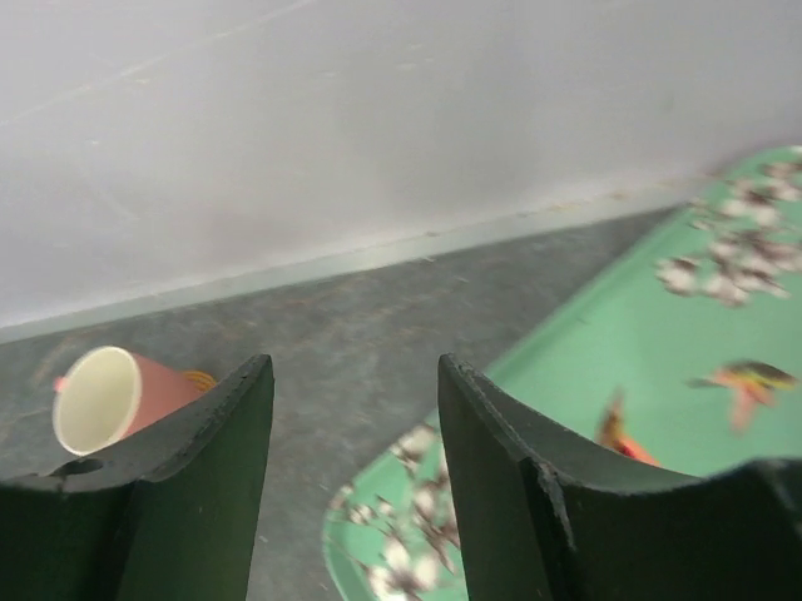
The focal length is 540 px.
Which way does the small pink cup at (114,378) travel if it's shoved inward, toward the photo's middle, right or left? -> right
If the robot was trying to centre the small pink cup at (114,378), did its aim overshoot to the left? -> no
